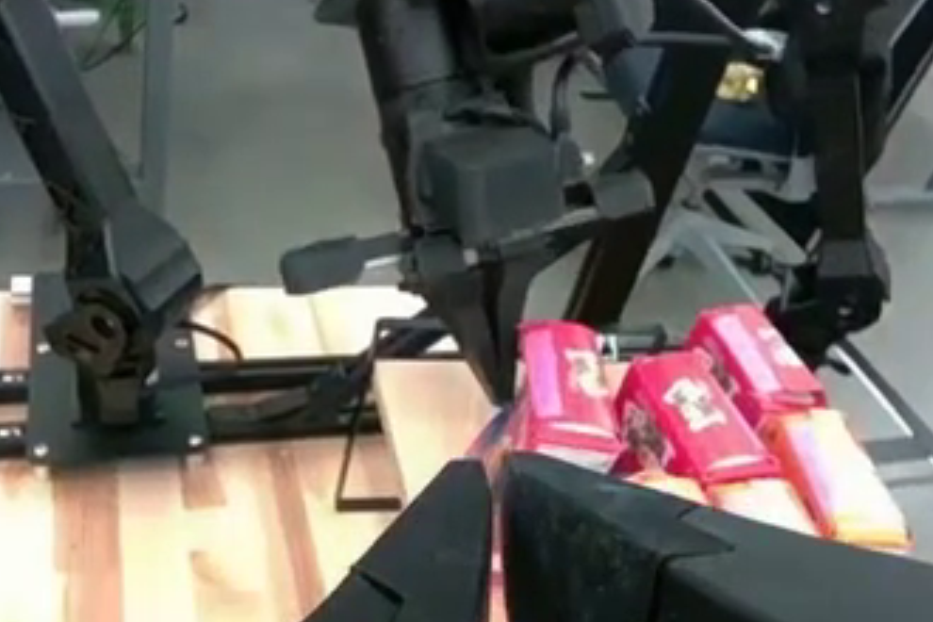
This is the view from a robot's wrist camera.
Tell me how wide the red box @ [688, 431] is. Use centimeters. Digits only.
4.8

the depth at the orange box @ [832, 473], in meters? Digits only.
0.407

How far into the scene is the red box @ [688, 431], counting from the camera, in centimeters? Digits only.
41.1

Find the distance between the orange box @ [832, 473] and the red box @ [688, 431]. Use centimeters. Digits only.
6.6

